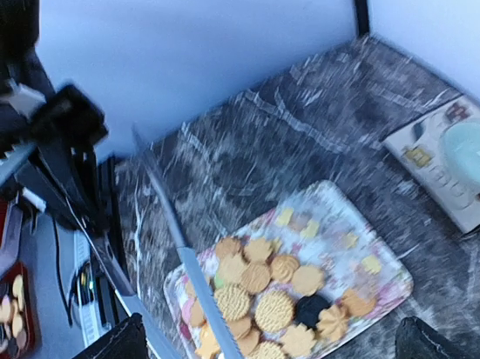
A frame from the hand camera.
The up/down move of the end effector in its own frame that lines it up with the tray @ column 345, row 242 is 148 millimeters down.
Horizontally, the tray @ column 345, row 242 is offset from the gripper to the right.
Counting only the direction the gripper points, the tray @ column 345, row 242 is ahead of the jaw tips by 257 millimeters.
